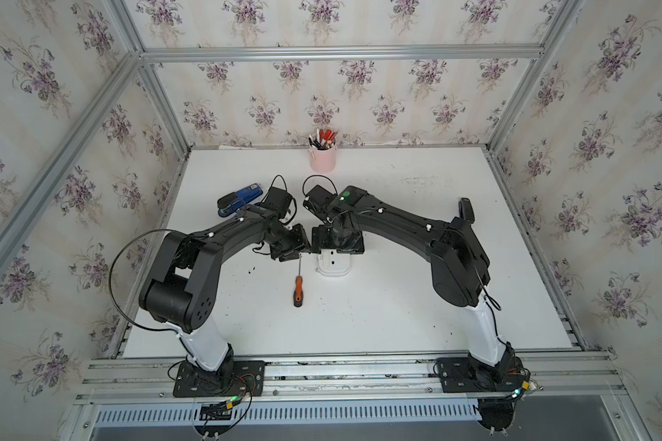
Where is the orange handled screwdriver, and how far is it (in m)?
(298, 294), 0.853 m
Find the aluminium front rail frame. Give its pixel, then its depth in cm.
(566, 378), 76.1 cm
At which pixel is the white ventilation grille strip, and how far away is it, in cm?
(468, 409), 71.5 cm
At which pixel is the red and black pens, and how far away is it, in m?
(324, 140), 1.111 m
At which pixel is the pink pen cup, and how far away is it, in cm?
(324, 161), 114.8 cm
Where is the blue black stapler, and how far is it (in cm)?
(229, 201), 101.8 cm
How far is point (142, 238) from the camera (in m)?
1.001
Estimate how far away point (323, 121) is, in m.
1.190
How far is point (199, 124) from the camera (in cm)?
118.7
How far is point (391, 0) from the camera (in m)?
0.890
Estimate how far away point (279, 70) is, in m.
1.040
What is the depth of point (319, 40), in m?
0.970
